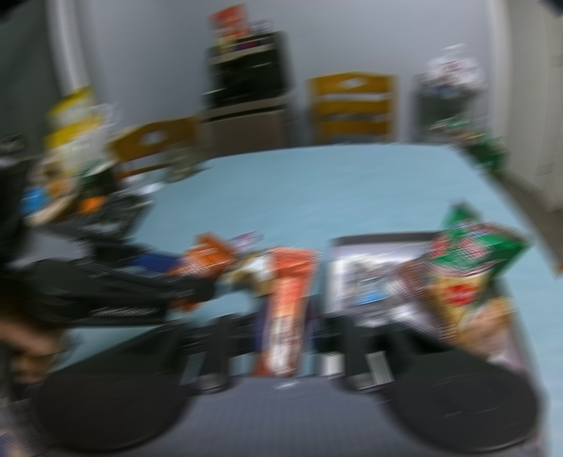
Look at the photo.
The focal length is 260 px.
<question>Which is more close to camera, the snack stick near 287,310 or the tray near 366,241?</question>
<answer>The snack stick</answer>
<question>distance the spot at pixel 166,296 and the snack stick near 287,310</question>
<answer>About 7.1 cm</answer>
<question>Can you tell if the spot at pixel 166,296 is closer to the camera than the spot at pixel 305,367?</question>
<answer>Yep</answer>
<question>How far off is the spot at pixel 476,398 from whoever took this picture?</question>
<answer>About 3.9 cm</answer>
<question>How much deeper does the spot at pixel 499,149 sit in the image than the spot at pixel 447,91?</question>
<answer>About 18.0 cm</answer>
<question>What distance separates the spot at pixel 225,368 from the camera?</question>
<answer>About 6.1 cm</answer>
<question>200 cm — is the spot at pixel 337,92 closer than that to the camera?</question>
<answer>Yep</answer>
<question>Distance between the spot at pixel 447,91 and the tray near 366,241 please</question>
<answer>About 125.9 cm</answer>
